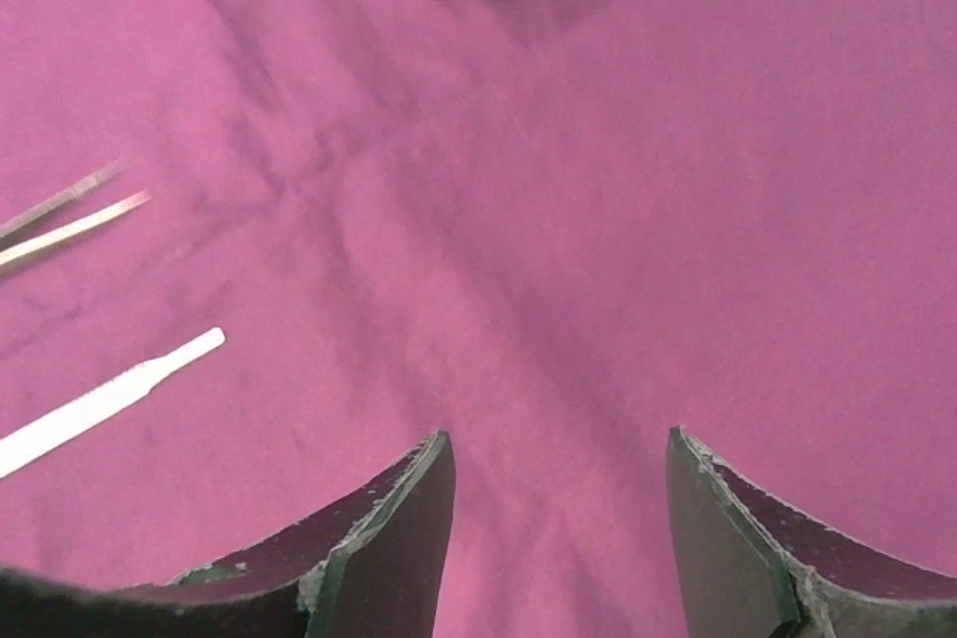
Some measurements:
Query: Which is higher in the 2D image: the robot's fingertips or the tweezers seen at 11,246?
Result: the tweezers seen at 11,246
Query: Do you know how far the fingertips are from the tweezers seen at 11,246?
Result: 250mm
